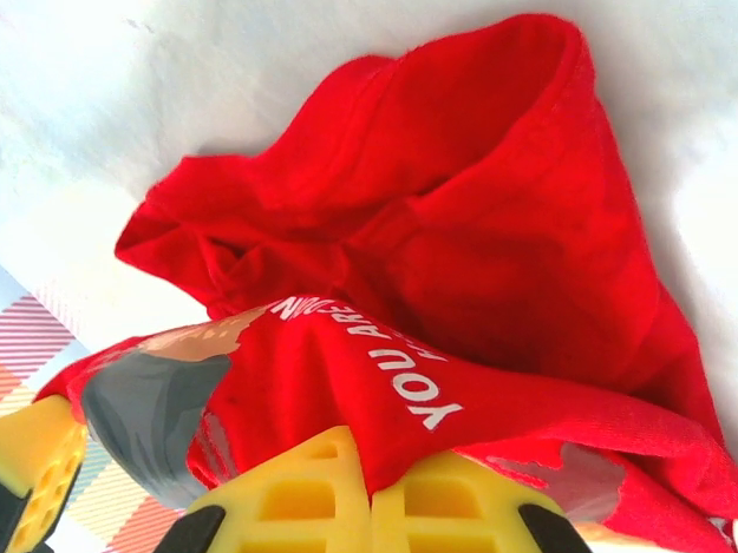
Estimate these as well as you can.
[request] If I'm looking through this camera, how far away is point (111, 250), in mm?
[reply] about 332 mm
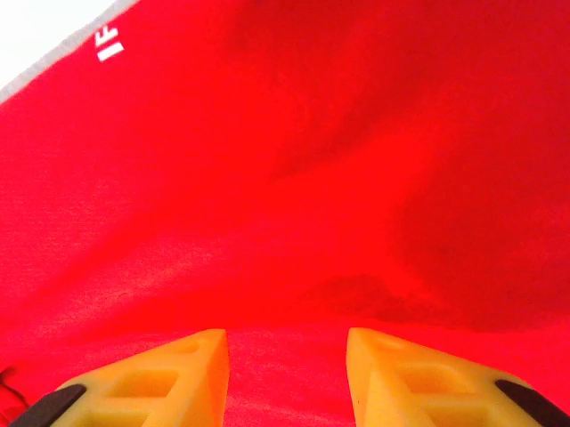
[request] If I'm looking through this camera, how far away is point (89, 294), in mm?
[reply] about 170 mm
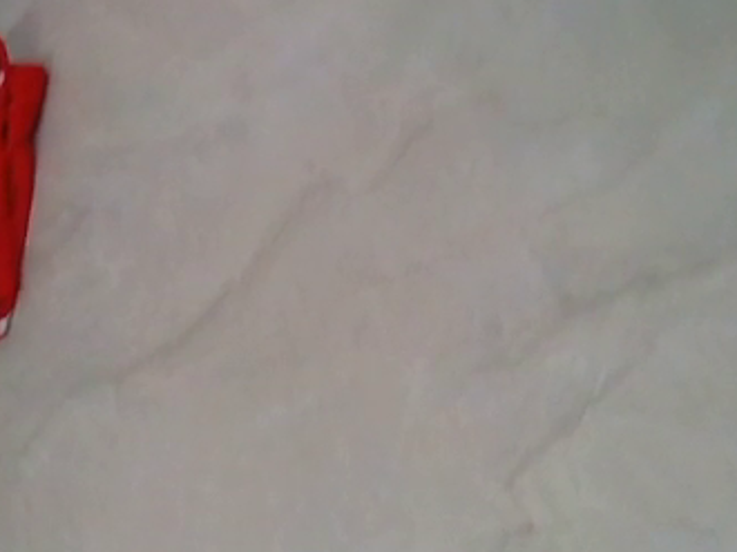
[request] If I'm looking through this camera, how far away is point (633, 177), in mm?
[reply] about 331 mm
